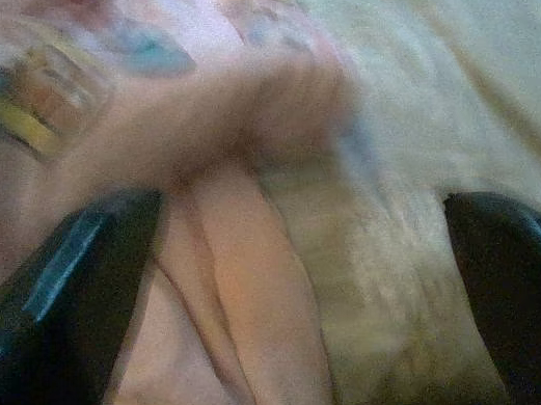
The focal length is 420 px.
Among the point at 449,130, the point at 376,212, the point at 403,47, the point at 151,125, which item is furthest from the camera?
the point at 403,47

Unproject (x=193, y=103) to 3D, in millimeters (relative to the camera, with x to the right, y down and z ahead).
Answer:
(-36, -46, 193)

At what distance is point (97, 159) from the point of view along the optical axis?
18.4cm

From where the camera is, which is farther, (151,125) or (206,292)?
(206,292)

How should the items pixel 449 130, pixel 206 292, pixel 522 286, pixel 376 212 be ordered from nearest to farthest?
pixel 522 286 → pixel 206 292 → pixel 376 212 → pixel 449 130

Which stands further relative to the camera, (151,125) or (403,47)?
(403,47)

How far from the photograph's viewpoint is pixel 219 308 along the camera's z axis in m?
0.23

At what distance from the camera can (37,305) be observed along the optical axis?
0.06 m

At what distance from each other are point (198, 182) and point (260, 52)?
0.266 ft

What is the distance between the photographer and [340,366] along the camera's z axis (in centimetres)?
24.4

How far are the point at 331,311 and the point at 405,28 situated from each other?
1.083ft

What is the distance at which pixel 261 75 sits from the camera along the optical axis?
20.4cm

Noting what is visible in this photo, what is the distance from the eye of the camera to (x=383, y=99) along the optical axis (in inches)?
13.58

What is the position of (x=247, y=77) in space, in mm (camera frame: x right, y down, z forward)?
(-11, -61, 201)

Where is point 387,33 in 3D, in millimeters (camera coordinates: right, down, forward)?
(121, -175, 419)

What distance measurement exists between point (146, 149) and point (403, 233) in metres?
0.17

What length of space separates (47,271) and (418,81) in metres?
0.37

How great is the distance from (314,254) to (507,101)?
0.853 ft

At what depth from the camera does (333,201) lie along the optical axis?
10.97 inches

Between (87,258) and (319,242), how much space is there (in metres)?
0.20

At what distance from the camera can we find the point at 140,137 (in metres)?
0.19

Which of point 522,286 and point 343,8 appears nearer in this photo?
point 522,286

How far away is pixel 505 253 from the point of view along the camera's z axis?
0.08 meters
